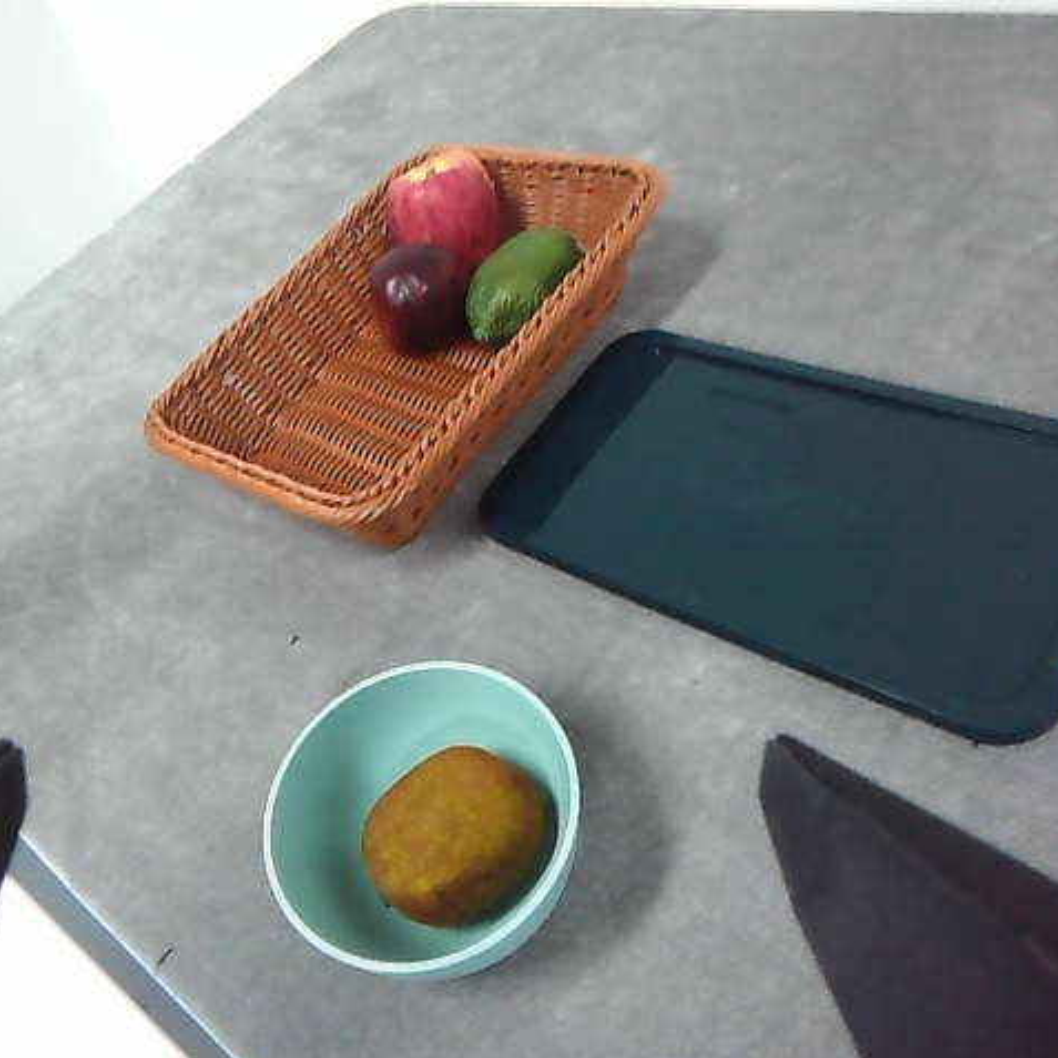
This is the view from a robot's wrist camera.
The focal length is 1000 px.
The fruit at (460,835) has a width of 0.069 metres.
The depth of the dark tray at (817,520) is 0.452 metres.
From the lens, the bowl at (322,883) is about 0.379 metres away.
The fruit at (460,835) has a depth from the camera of 0.363 metres.
